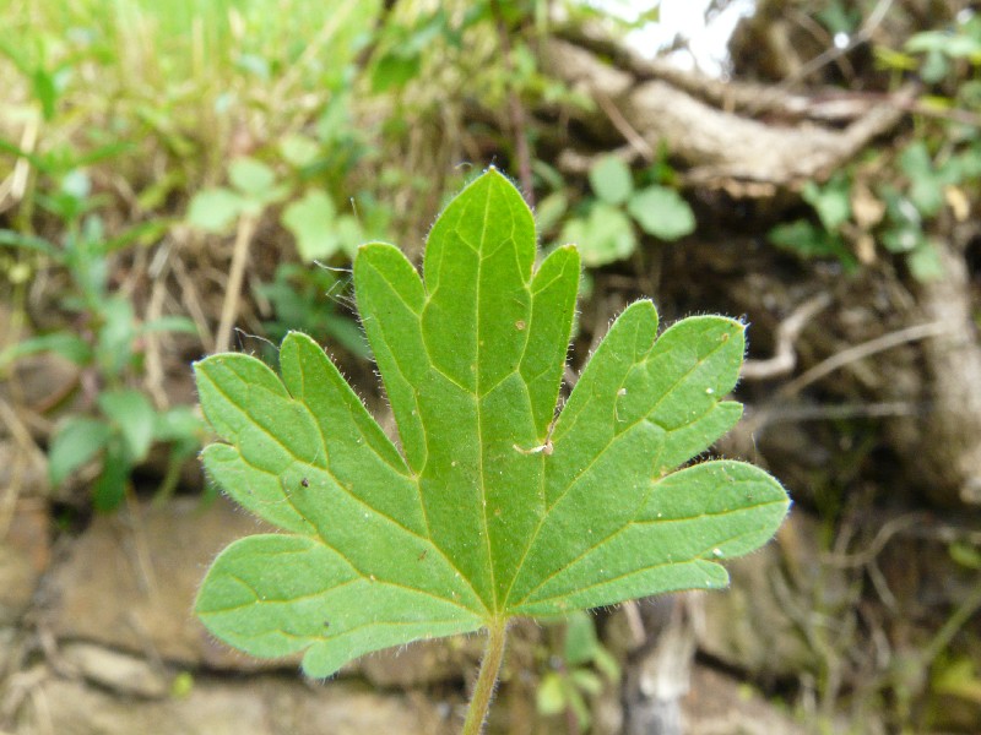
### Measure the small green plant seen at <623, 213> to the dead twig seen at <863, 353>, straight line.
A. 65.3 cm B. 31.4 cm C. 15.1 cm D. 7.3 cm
C. 15.1 cm

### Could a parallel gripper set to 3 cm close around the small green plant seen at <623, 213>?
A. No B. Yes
A. No

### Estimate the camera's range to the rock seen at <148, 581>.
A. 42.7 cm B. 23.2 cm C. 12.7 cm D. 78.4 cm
A. 42.7 cm

